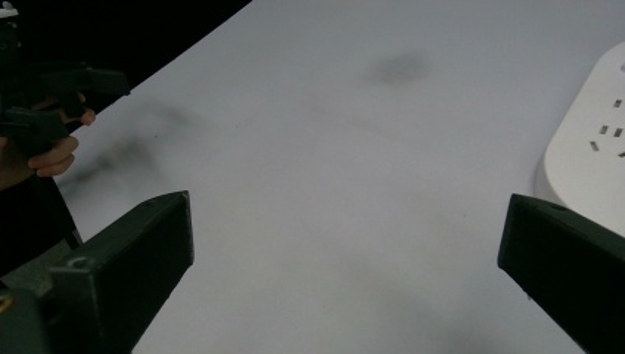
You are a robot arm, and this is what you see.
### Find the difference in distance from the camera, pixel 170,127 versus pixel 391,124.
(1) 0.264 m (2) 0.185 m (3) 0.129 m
(3) 0.129 m

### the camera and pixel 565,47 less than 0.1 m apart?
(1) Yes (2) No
(2) No

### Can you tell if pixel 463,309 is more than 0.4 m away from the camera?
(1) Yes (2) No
(2) No

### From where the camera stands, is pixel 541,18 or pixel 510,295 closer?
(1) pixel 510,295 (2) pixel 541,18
(1) pixel 510,295

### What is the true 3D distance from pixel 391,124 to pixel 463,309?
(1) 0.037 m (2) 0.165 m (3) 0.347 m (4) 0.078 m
(2) 0.165 m

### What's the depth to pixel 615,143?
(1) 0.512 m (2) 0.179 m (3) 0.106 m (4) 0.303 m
(2) 0.179 m

